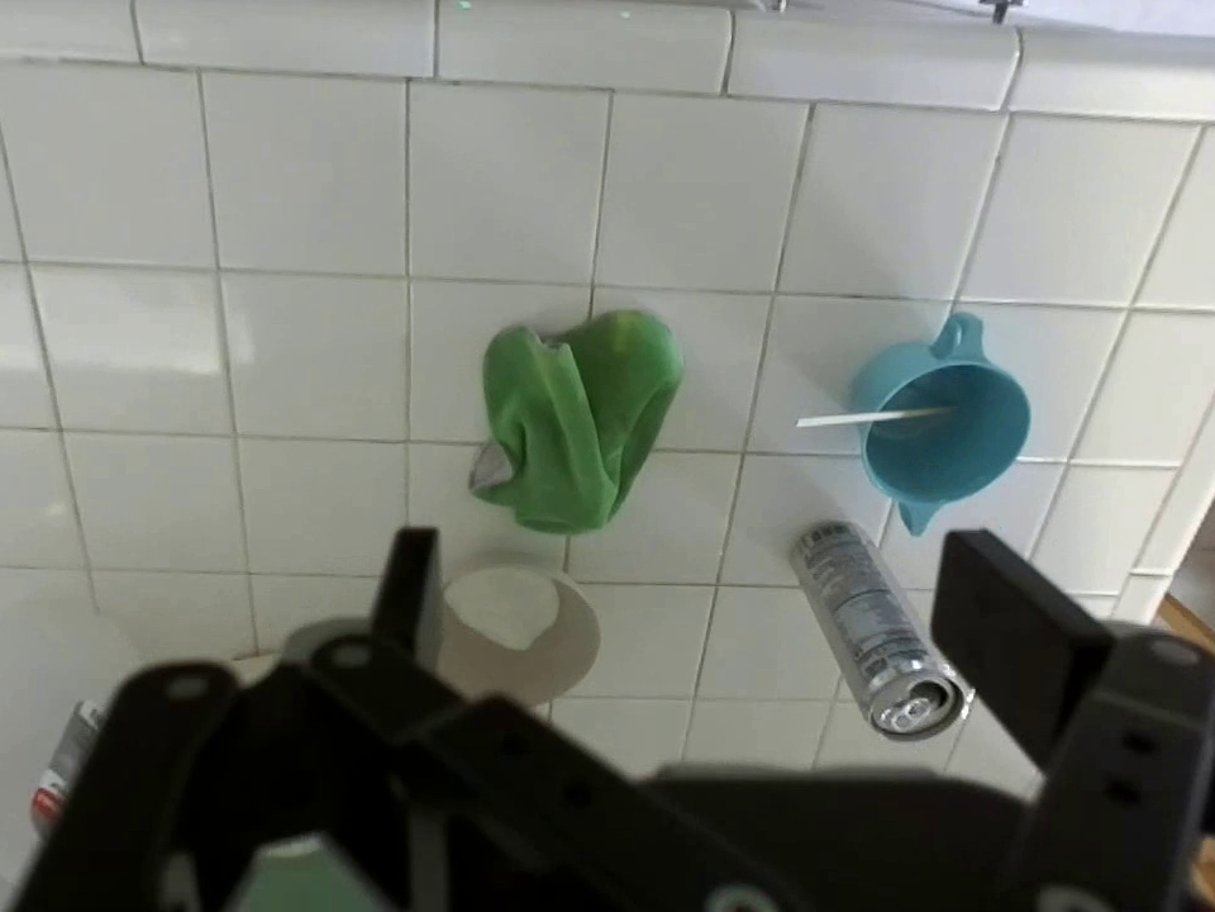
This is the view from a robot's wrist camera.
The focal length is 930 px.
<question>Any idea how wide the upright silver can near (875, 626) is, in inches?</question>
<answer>Somewhere near 2.1 inches.</answer>
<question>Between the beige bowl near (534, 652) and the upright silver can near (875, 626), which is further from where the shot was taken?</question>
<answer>Probably the beige bowl.</answer>
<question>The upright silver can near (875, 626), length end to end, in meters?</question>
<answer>That's around 0.155 meters.</answer>
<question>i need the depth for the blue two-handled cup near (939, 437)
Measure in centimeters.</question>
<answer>I'd say 59.6 centimeters.</answer>
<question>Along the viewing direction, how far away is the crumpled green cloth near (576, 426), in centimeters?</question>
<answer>56.7 centimeters from the camera.</answer>
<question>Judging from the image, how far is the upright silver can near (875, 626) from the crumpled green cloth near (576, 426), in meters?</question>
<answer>Close to 0.213 meters.</answer>
